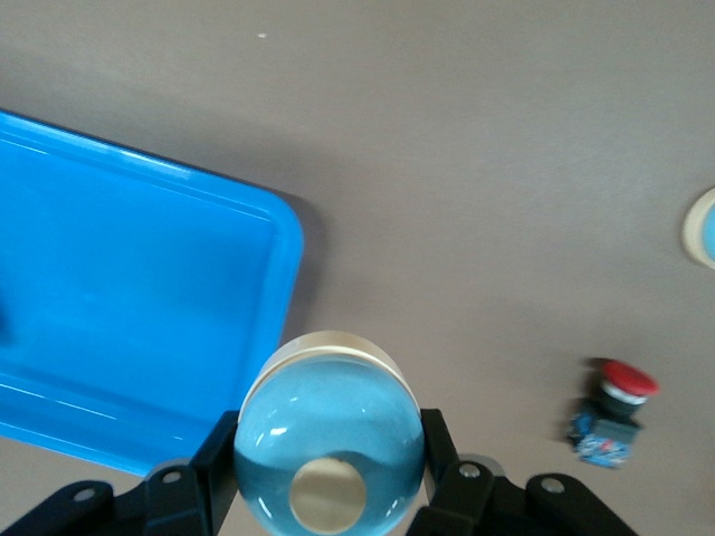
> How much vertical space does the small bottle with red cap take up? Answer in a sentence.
In this pose, the height of the small bottle with red cap is 0.032 metres.
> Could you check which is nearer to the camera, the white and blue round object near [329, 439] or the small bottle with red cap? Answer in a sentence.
Weighing the white and blue round object near [329, 439] against the small bottle with red cap for camera distance, the nearer is the white and blue round object.
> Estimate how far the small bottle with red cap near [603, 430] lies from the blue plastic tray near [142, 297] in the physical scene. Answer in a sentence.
The distance from the blue plastic tray near [142, 297] to the small bottle with red cap near [603, 430] is 0.379 metres.
